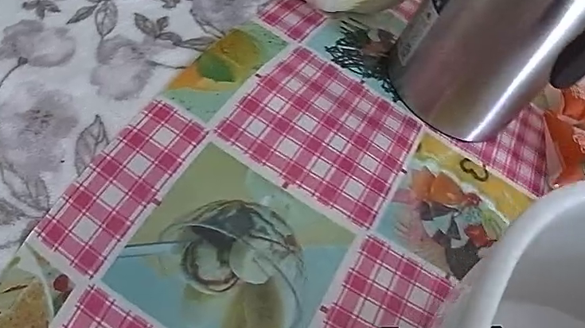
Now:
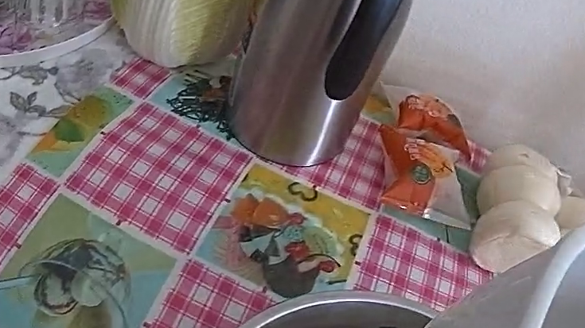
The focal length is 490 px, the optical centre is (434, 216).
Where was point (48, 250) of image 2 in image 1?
[197, 211]
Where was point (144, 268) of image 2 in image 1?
[318, 241]
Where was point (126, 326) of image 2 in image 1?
[300, 309]
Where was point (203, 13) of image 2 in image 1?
out of view
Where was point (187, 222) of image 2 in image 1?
[365, 192]
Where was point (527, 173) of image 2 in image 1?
out of view
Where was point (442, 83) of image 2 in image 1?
out of view
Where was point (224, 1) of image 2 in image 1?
out of view
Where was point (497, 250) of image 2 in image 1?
out of view
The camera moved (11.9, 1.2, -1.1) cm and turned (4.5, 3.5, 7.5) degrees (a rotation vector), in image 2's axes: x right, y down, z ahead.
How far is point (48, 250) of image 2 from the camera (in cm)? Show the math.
Same point in image 1: (197, 211)
Lens distortion: too large to triangulate
Estimated depth ≈ 26.2 cm
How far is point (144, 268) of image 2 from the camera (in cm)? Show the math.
Same point in image 1: (318, 241)
Lens distortion: too large to triangulate
Estimated depth ≈ 29.7 cm
